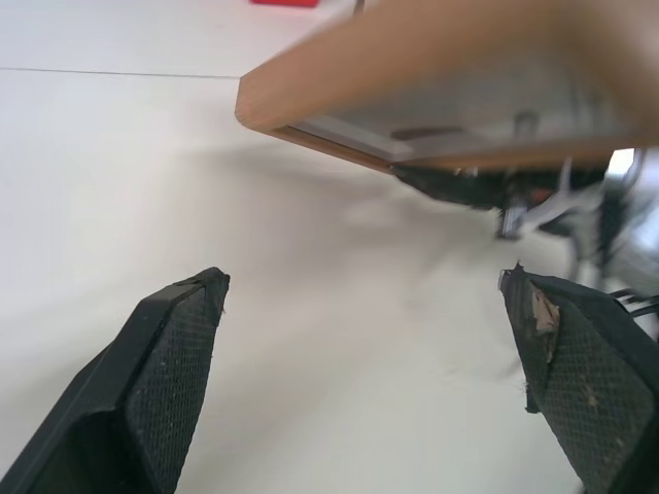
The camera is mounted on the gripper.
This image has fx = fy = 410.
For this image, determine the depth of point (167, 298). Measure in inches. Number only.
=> 3.1
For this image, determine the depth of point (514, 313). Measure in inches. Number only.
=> 4.0
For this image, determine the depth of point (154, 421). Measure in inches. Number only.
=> 2.5
